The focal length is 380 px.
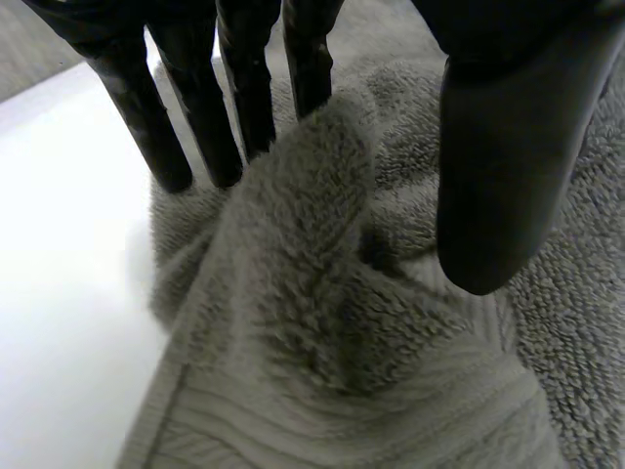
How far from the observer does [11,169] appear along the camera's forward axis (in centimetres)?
33.3

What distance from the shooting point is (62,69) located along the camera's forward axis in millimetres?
546

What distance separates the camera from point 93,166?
0.298 metres

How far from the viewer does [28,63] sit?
0.515 m
